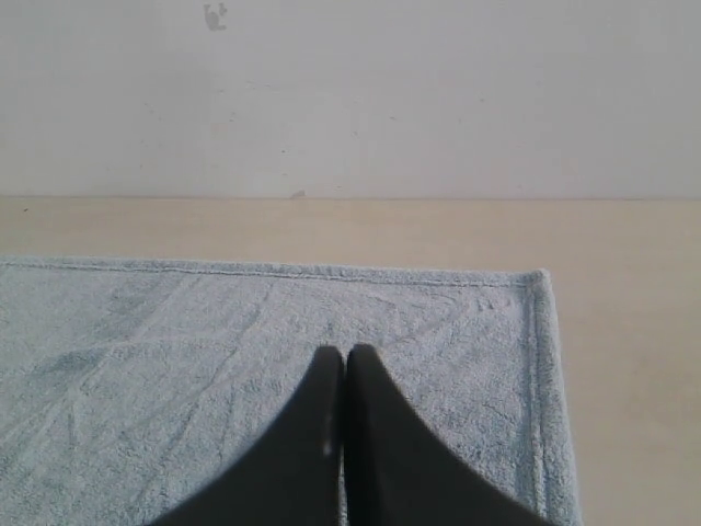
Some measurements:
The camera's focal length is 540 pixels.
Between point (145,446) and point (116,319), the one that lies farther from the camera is point (116,319).
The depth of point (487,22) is 58.1 cm.
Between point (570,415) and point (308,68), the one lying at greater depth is point (308,68).
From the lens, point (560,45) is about 57.6 cm away.
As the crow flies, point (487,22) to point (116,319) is 48.3 cm.
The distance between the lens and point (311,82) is 65.6 cm.
